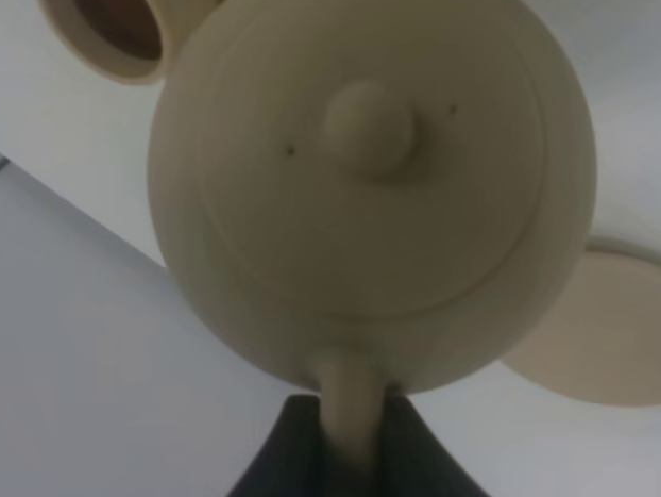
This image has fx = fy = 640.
the brown teapot at [368, 186] camera distance	107mm.
the point at [424, 314] observed depth	109mm.
the point at [70, 366] distance to camera	390mm.
the point at [387, 61] observed depth	106mm.
distance between the point at [602, 411] and the brown teapot at [368, 186]	267mm.
depth at the point at [327, 87]	106mm.
